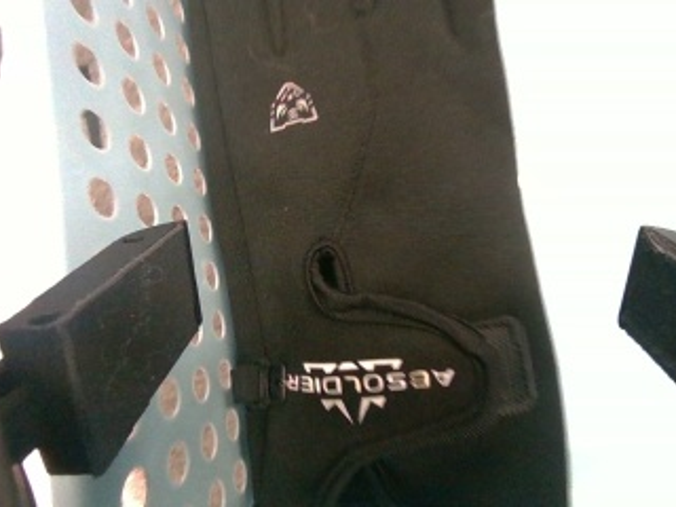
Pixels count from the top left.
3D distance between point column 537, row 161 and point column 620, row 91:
3.8 cm.
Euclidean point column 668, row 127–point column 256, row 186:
14.0 cm.
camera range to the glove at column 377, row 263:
13.2 cm.
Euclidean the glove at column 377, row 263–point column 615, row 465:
10.2 cm.
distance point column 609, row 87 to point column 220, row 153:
13.3 cm.
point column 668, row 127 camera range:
14.7 cm.
